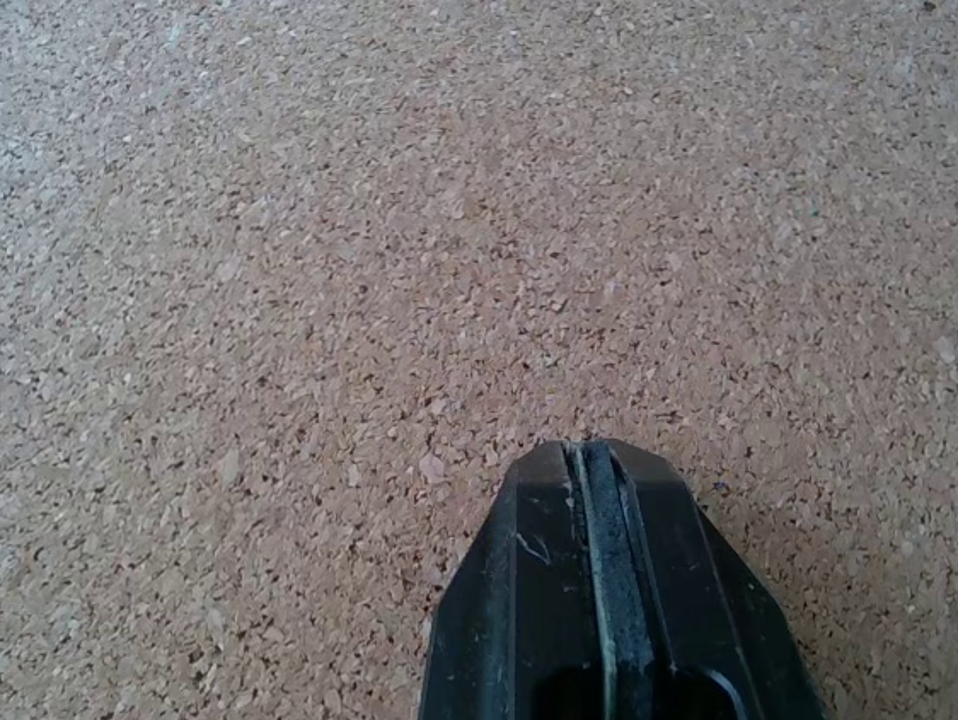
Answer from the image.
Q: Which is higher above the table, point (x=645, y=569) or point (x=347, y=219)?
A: Point (x=645, y=569).
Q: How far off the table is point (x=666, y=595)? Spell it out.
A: Four centimetres.
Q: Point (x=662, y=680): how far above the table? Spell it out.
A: Four centimetres.
